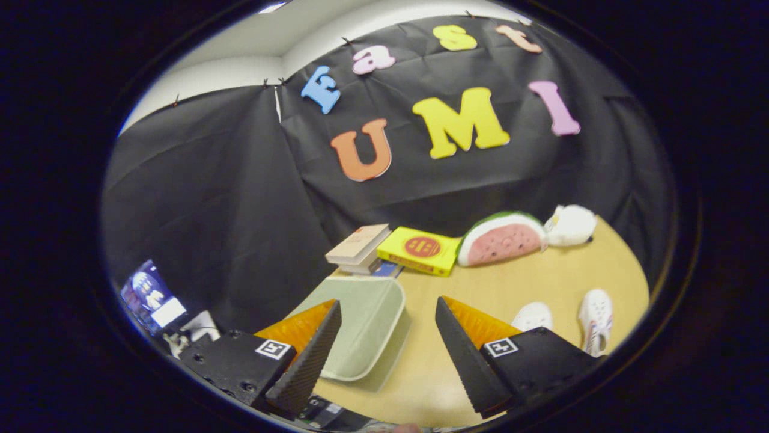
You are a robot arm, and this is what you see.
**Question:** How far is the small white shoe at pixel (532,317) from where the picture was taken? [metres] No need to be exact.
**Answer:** 0.26 metres

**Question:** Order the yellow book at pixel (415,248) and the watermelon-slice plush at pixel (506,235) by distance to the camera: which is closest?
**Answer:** The watermelon-slice plush

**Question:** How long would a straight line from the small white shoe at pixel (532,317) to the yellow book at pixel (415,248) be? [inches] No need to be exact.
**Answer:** 16 inches

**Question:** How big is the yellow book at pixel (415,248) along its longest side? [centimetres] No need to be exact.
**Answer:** 24 centimetres

